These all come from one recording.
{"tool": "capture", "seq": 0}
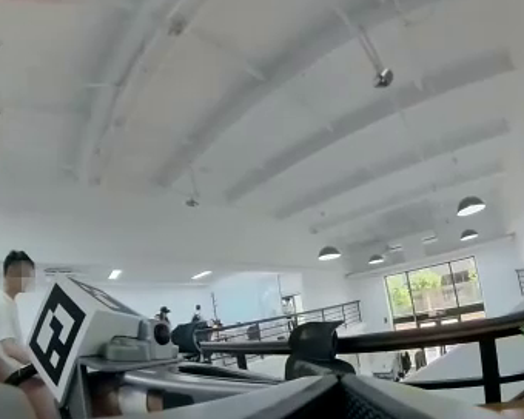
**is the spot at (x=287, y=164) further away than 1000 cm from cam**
Nope.

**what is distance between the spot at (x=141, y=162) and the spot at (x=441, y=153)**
About 553 cm.

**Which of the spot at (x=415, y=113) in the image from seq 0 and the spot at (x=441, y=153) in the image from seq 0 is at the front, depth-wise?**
The spot at (x=415, y=113) in the image from seq 0.

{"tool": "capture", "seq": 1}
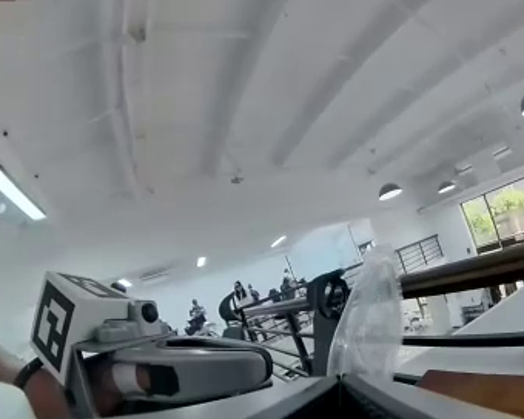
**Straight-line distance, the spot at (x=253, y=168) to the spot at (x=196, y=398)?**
About 552 cm.

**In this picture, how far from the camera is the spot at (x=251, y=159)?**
About 524 cm.

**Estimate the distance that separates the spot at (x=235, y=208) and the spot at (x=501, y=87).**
About 647 cm.

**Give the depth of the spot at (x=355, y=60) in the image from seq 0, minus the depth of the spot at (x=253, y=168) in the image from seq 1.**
-286 cm.

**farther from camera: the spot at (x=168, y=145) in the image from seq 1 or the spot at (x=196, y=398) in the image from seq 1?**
The spot at (x=168, y=145) in the image from seq 1.

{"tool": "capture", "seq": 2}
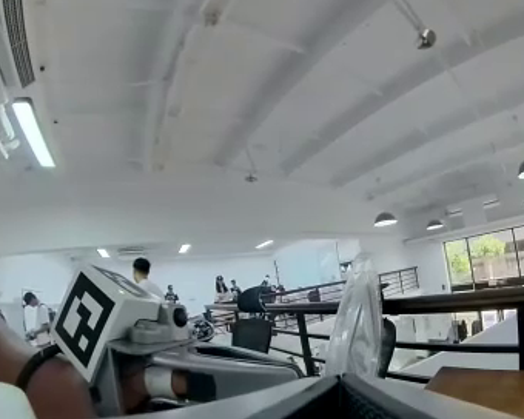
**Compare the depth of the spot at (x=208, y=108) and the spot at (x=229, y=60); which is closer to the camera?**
The spot at (x=229, y=60).

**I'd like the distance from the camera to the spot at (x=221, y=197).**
About 573 cm.

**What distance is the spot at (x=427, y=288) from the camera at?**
About 545 cm.

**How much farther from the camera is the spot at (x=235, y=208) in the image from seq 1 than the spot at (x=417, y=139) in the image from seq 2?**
155 cm.

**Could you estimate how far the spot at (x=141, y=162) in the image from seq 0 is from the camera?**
About 414 cm.

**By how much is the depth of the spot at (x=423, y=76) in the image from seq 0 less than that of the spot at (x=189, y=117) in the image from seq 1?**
98 cm.

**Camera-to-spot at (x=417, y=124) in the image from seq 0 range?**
About 348 cm.

